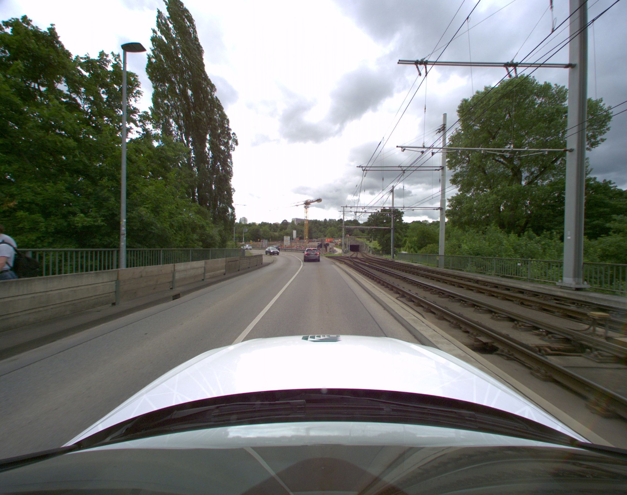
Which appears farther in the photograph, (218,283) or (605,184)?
(605,184)

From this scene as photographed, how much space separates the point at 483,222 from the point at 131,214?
37413mm

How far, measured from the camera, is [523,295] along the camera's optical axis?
7.01m

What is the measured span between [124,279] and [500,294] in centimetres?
1076

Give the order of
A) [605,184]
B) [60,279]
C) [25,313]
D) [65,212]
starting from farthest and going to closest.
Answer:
[605,184]
[65,212]
[60,279]
[25,313]

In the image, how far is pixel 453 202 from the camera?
3516cm

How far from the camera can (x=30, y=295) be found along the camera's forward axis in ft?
12.6

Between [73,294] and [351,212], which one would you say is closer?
[73,294]

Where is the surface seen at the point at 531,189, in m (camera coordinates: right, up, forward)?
(26.13, 6.82, 28.65)

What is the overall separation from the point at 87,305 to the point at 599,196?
42313 mm

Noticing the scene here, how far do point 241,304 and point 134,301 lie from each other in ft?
8.46

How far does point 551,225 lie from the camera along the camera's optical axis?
28.3 metres

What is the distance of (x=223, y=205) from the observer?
25515mm

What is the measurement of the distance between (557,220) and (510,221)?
15.3 feet

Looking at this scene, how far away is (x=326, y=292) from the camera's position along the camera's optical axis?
8005 millimetres

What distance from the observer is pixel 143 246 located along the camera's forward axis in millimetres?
10433

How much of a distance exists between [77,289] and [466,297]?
927 cm

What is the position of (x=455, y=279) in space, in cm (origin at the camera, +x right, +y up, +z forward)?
(619, -149, 1058)

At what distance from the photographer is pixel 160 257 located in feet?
35.6

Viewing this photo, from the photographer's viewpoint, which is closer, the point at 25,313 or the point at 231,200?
the point at 25,313

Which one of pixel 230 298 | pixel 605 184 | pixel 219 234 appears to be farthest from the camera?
pixel 605 184

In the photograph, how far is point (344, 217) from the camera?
57.0 metres

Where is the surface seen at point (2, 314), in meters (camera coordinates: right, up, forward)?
(-4.71, -1.01, 3.51)
